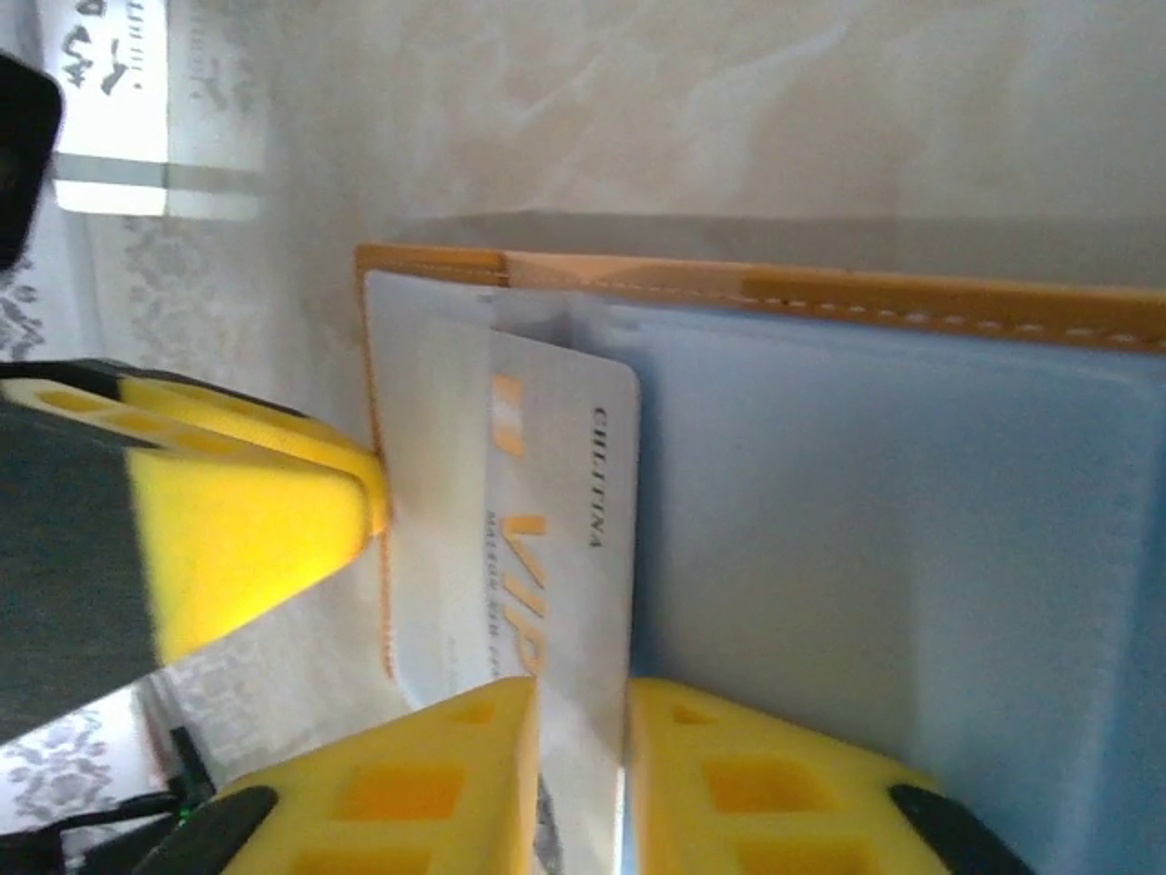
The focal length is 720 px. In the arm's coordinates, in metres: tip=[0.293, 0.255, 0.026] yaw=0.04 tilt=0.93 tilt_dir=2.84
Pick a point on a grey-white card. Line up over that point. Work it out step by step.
Grey-white card: pixel (565, 529)
Where the gripper would land: (605, 708)
Error right in the picture ≈ -0.009 m
Error up in the picture ≈ 0.022 m
Picture right, in the arm's axes = (cos(yaw), sin(yaw)) = (cos(0.04), sin(0.04)) = (0.999, 0.040)
Picture up, in the arm's axes = (-sin(yaw), cos(yaw)) = (-0.040, 0.999)
Move = error right * picture right + error up * picture up = -0.009 * (0.999, 0.040) + 0.022 * (-0.040, 0.999) = (-0.010, 0.022) m
Goal = tip + move = (0.293, 0.255) + (-0.010, 0.022) = (0.283, 0.277) m
Length of the move = sqrt((-0.010)^2 + 0.022^2) = 0.024 m
Lined up already (within 0.02 m)? 0.024 >= 0.02, so no
